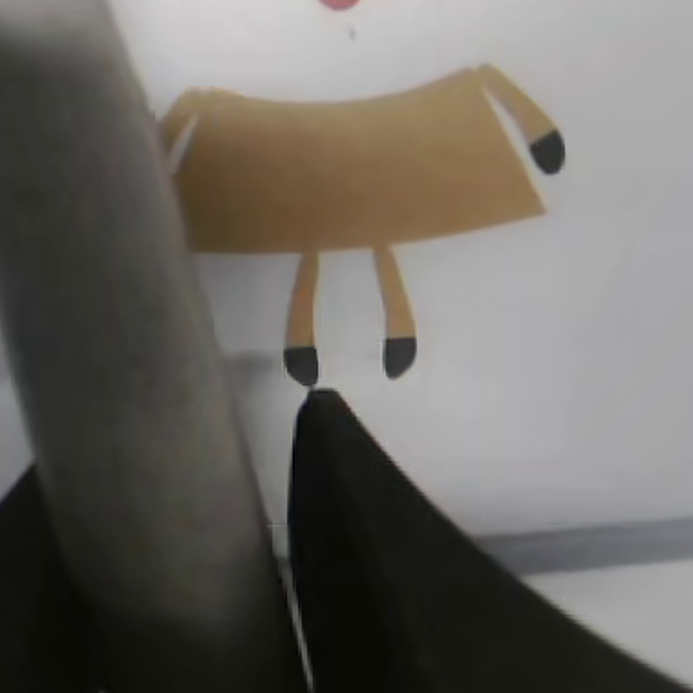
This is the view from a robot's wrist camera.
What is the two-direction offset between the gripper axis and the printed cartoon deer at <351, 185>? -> 23 mm to the right and 31 mm up
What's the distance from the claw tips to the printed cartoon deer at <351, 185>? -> approximately 49 mm
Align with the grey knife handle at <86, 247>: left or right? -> left
